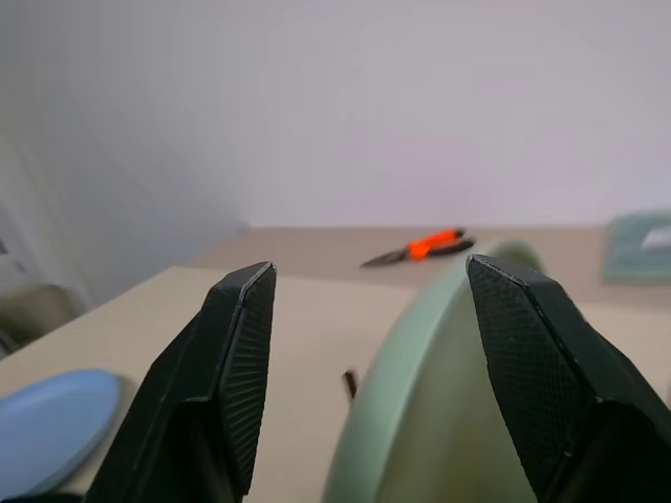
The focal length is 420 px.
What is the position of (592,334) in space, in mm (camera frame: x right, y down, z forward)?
(41, 13, 64)

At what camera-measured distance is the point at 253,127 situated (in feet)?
2.620

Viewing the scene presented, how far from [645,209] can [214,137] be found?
0.746 meters

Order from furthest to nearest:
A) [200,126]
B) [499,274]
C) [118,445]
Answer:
[200,126] > [499,274] > [118,445]

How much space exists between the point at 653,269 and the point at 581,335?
1.484ft

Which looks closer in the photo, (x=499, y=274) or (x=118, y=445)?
(x=118, y=445)

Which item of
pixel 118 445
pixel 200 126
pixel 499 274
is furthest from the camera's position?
pixel 200 126

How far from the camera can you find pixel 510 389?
0.079m

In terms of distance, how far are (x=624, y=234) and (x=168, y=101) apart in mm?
850

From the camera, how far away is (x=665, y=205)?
0.505 metres

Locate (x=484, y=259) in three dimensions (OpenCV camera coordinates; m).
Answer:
(0.036, 0.002, 0.095)

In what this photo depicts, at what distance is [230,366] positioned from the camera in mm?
63

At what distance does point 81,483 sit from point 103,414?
79mm

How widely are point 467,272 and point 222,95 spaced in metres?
0.801

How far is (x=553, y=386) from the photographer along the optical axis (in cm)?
6.5

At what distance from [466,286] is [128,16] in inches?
38.41

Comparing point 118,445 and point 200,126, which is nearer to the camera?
point 118,445

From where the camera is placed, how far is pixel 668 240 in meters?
0.438

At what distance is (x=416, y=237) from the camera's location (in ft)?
2.188

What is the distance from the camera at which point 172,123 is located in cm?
90.1

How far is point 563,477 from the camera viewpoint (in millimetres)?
63

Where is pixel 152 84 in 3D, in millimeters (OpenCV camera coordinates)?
(-378, -356, 878)

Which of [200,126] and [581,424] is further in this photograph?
[200,126]
